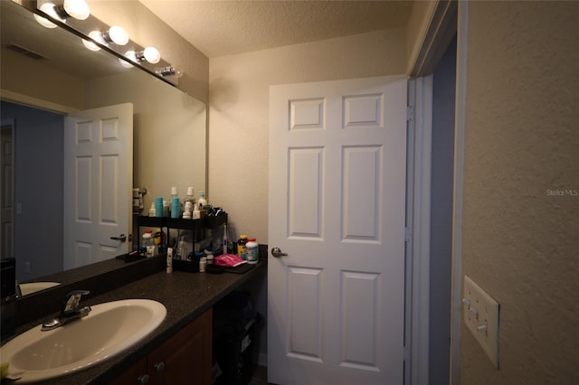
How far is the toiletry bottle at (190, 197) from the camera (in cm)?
174.8
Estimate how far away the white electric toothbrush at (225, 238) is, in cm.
180.9
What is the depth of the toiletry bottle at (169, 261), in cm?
154.7
